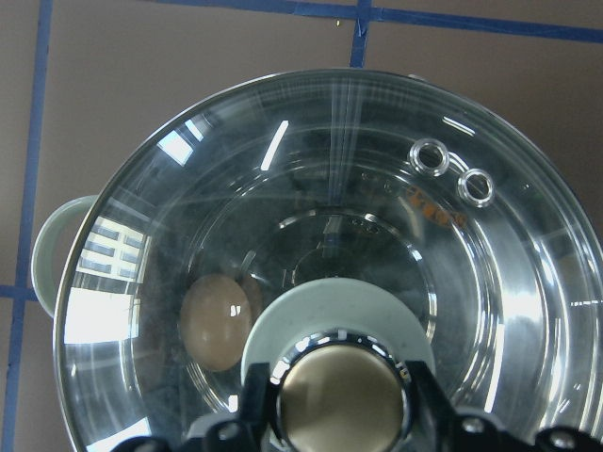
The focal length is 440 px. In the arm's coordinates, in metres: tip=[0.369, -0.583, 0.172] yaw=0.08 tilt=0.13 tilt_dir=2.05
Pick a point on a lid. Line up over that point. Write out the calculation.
Lid: pixel (375, 178)
Spot straight below the gripper: (336, 386)
Offset right in the picture ≈ 0.026 m
Offset up in the picture ≈ 0.090 m
Picture right, in the arm's axes = (cos(yaw), sin(yaw)) = (cos(0.08), sin(0.08)) = (0.997, 0.080)
Picture up, in the arm's axes = (-sin(yaw), cos(yaw)) = (-0.080, 0.997)
Move = offset right · picture right + offset up · picture up = 0.026 · (0.997, 0.080) + 0.090 · (-0.080, 0.997) = (0.019, 0.092) m
Target = tip + move = (0.369, -0.583) + (0.019, 0.092) = (0.388, -0.491) m
Distance to move = √(0.019² + 0.092²) = 0.094 m
Lined up already (within 0.02 m)? 0.094 ≥ 0.02, so no
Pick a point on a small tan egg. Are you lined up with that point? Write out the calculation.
Small tan egg: pixel (217, 311)
Spot straight below the gripper: (336, 386)
Offset right in the picture ≈ -0.069 m
Offset up in the picture ≈ 0.012 m
Picture right, in the arm's axes = (cos(yaw), sin(yaw)) = (cos(0.08), sin(0.08)) = (0.997, 0.080)
Picture up, in the arm's axes = (-sin(yaw), cos(yaw)) = (-0.080, 0.997)
Move = offset right · picture right + offset up · picture up = -0.069 · (0.997, 0.080) + 0.012 · (-0.080, 0.997) = (-0.070, 0.006) m
Target = tip + move = (0.369, -0.583) + (-0.070, 0.006) = (0.299, -0.577) m
Distance to move = √((-0.070)² + 0.006²) = 0.070 m
Lined up (within 0.02 m)? 0.070 ≥ 0.02, so no
